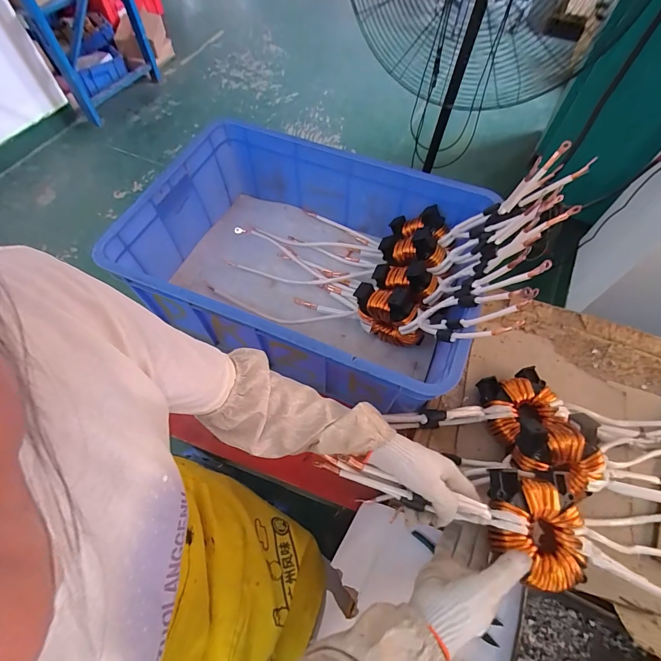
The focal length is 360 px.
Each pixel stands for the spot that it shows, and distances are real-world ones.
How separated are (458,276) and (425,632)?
478mm

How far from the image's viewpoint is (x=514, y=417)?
0.560 metres

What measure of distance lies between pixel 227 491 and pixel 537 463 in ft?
1.480

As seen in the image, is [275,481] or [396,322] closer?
[396,322]

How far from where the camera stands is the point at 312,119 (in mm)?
2336

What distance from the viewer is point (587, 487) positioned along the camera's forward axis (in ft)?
1.666

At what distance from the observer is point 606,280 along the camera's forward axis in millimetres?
1339

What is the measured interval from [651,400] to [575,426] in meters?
0.244

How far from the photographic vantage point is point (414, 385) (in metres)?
0.480

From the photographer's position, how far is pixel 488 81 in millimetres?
1151

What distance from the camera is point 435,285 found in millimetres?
641

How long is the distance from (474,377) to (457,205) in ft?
1.061

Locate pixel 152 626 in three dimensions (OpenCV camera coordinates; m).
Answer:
(-0.126, 0.210, 0.254)

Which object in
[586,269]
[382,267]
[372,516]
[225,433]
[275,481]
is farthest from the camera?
[586,269]

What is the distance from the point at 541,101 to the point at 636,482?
241.5 centimetres

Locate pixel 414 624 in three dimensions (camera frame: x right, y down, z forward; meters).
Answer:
(0.081, 0.281, 0.344)

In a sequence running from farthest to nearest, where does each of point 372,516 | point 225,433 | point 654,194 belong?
point 654,194, point 372,516, point 225,433

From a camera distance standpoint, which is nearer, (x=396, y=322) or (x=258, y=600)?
(x=258, y=600)

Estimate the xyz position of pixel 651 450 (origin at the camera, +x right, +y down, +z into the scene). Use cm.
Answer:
(50.2, 18.8, 56.3)

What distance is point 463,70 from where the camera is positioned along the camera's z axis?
44.79 inches

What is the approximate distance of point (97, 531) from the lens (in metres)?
0.230

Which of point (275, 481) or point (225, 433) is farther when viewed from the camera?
point (275, 481)

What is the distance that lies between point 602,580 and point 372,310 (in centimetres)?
49.6
